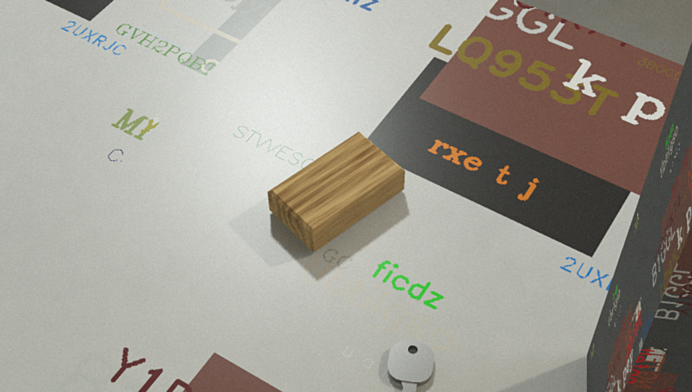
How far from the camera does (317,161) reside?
469 mm

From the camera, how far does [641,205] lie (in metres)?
0.339

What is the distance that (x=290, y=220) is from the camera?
0.458m

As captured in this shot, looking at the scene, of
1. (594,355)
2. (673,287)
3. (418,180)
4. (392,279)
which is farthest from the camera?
(418,180)

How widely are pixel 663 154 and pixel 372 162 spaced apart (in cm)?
17.6

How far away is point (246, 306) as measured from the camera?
0.442m

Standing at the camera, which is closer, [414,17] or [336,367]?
[336,367]

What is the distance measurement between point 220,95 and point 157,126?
35mm

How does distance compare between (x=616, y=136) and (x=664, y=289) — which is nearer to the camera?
(x=664, y=289)

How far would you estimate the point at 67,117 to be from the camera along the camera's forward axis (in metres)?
0.510

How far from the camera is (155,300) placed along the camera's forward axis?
0.444 m

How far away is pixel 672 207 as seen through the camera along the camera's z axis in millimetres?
292

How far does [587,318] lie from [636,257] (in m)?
0.102

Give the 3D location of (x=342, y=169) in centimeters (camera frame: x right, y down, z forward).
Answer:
(-0.2, -1.2, 46.6)

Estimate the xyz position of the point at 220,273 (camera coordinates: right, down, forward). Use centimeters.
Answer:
(-5.4, 3.3, 45.2)

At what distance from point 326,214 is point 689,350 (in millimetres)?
182

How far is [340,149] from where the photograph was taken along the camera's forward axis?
47.3 centimetres
